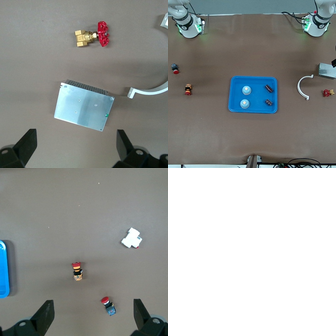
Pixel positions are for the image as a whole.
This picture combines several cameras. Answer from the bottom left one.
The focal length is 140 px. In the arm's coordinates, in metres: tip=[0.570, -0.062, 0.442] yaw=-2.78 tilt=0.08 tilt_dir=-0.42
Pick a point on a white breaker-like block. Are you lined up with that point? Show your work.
White breaker-like block: pixel (131, 237)
Spot straight below the gripper: (104, 259)
Offset right in the image ≈ 0.115 m
Offset up in the image ≈ 0.097 m
Image right, in the arm's axes = (cos(yaw), sin(yaw)) = (cos(-2.78), sin(-2.78)) = (-0.935, -0.354)
Image up, in the arm's axes = (-sin(yaw), cos(yaw)) = (0.354, -0.935)
Move = offset right * image right + offset up * image up = 0.115 * (-0.935, -0.354) + 0.097 * (0.354, -0.935) = (-0.073, -0.131) m
Target = tip + move = (0.570, -0.062) + (-0.073, -0.131) = (0.497, -0.193) m
Distance to move = sqrt((-0.073)^2 + (-0.131)^2) = 0.150 m
Lined up (within 0.02 m)? 0.150 >= 0.02, so no
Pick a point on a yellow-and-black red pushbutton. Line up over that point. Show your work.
Yellow-and-black red pushbutton: pixel (76, 270)
Spot straight below the gripper: (104, 259)
Offset right in the image ≈ -0.120 m
Offset up in the image ≈ -0.043 m
Image right, in the arm's axes = (cos(yaw), sin(yaw)) = (cos(-2.78), sin(-2.78)) = (-0.935, -0.354)
Image up, in the arm's axes = (-sin(yaw), cos(yaw)) = (0.354, -0.935)
Move = offset right * image right + offset up * image up = -0.120 * (-0.935, -0.354) + (-0.043) * (0.354, -0.935) = (0.097, 0.083) m
Target = tip + move = (0.570, -0.062) + (0.097, 0.083) = (0.667, 0.021) m
Distance to move = sqrt(0.097^2 + 0.083^2) = 0.128 m
Already lined up (within 0.02 m)? 0.128 >= 0.02, so no
